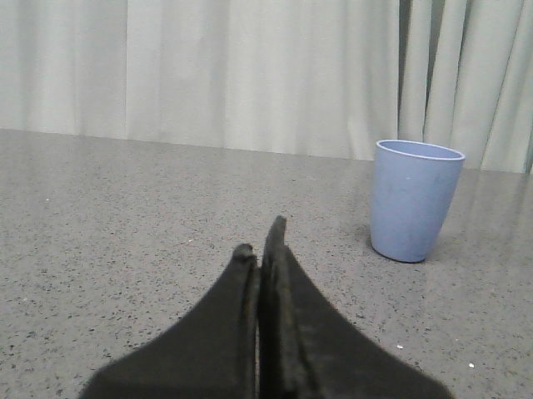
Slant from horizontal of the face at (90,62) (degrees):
89°
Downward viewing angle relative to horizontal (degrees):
19°
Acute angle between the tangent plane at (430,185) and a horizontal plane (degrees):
85°
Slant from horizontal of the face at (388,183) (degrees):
84°
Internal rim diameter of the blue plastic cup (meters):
0.07 meters
